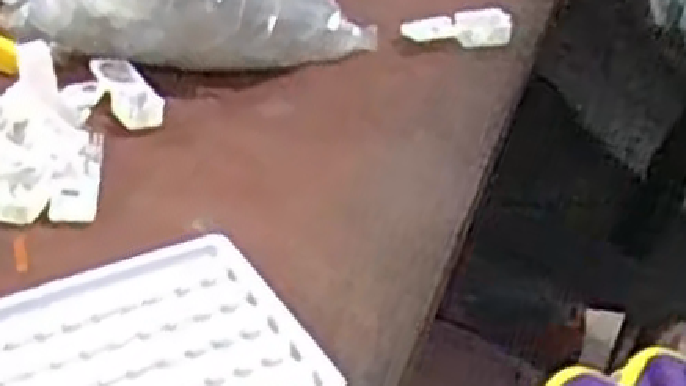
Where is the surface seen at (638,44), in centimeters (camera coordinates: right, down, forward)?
(17.1, -8.8, 76.4)

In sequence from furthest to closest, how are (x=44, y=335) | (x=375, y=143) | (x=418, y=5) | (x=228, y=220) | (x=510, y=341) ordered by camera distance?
1. (x=510, y=341)
2. (x=418, y=5)
3. (x=375, y=143)
4. (x=228, y=220)
5. (x=44, y=335)

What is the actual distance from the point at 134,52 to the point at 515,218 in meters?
0.36

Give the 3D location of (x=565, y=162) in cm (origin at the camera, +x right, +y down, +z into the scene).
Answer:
(14.3, -2.1, 84.6)

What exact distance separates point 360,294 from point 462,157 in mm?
125

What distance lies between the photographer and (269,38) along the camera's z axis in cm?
60.6

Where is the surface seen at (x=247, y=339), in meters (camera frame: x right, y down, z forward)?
(-0.036, 0.054, 0.468)

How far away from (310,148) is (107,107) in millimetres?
102

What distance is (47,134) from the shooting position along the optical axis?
0.55 m

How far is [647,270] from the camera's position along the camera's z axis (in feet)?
2.91

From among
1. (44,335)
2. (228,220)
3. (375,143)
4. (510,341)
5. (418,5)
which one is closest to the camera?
(44,335)

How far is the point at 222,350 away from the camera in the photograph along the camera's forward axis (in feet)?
1.51

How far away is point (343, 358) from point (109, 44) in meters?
0.23

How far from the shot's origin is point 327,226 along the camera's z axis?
1.733 feet

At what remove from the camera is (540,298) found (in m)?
0.94

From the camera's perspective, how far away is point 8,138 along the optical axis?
0.54 metres

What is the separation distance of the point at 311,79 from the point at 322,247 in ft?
0.42

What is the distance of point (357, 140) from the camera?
1.884 ft

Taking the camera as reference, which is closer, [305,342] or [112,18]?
[305,342]

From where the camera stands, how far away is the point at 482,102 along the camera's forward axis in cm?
64.4

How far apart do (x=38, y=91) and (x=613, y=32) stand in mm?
364

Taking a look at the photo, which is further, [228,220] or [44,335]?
[228,220]

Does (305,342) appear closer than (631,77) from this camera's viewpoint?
Yes
